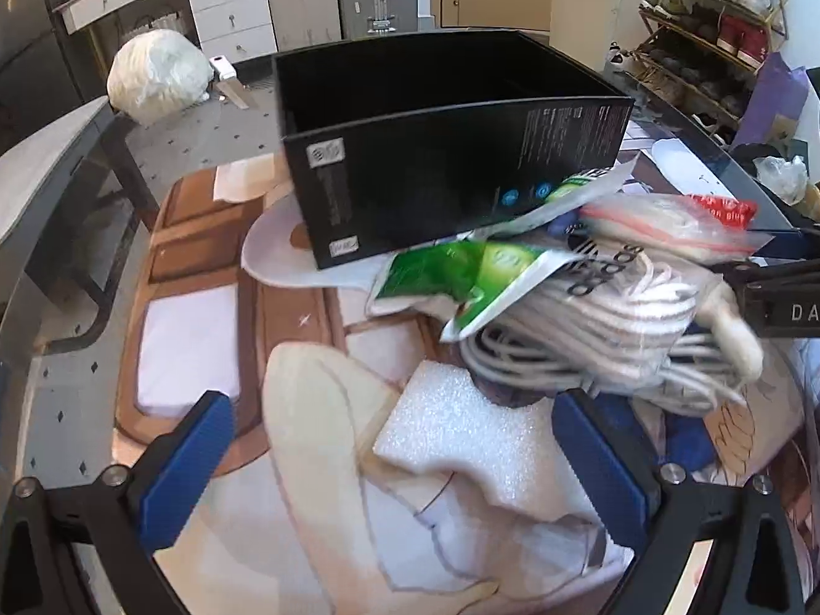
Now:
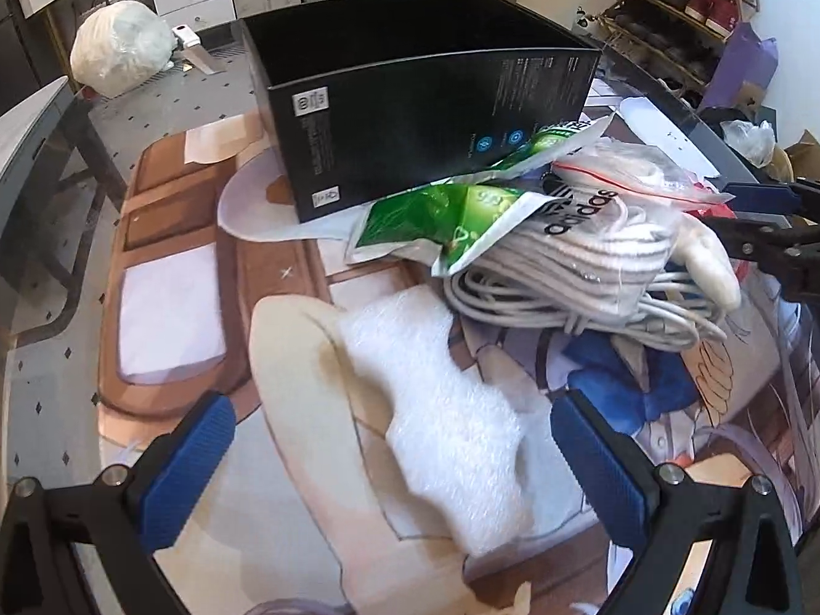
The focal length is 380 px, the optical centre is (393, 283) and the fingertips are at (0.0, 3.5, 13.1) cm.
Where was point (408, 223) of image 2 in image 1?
[426, 278]
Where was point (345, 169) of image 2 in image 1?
[364, 220]
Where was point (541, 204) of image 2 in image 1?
[563, 263]
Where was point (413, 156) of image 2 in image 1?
[435, 208]
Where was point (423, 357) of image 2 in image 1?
[433, 411]
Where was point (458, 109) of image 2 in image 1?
[481, 162]
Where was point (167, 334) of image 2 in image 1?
[185, 370]
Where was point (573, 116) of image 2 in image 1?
[604, 165]
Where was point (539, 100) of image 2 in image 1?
[568, 152]
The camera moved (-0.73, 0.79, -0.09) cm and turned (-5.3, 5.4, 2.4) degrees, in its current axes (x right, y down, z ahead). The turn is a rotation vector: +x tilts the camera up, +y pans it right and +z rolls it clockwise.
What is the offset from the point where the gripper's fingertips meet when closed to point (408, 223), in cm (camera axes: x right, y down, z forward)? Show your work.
In image 1: (426, 278)
Lens distortion: small
With the camera's turn undone = (426, 278) rotated by (5.3, -5.4, -2.4) degrees = (389, 242)
Disparity in x = 389 - 408 = -19 px
Pixels from centre = 389 - 393 = -4 px
Depth = (focal length · move right - pixels from centre · move ahead) / disparity = (380 · (-0.73) - (-4) · (-0.09)) / (-19) = (-277.4 - 0.36) / (-19) = -277.76 / (-19) = 14.6 cm
Right of the camera = (x - centre x) · depth / focal length = (408 - 393) · 14.6 / 380 = 0.6 cm
Down from the camera = (y - centre y) · depth / focal length = (223 - 283) · 14.6 / 380 = -2.3 cm
From the fingertips = (right, down, depth) - fingertips = (0.6, -2.3, 14.6) - (0.0, 3.5, 13.1) = (0.6, -5.8, 1.5) cm
If I closed now, would that point be between the fingertips? no
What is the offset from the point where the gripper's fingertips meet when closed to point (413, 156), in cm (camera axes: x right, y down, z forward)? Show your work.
In image 1: (435, 208)
Lens distortion: small
With the camera's turn undone = (435, 208) rotated by (5.3, -5.4, -2.4) degrees = (396, 170)
Disparity in x = 396 - 413 = -17 px
Pixels from centre = 396 - 393 = 3 px
Depth = (focal length · move right - pixels from centre · move ahead) / disparity = (380 · (-0.73) - 3 · (-0.09)) / (-17) = (-277.4 - (-0.27)) / (-17) = -277.13 / (-17) = 16.3 cm
Right of the camera ≈ 0.9 cm
Down from the camera ≈ -5.6 cm
From the fingertips = (right, down, depth) - fingertips = (0.9, -5.6, 16.3) - (0.0, 3.5, 13.1) = (0.9, -9.1, 3.2) cm
If I closed now, would that point be between the fingertips? no
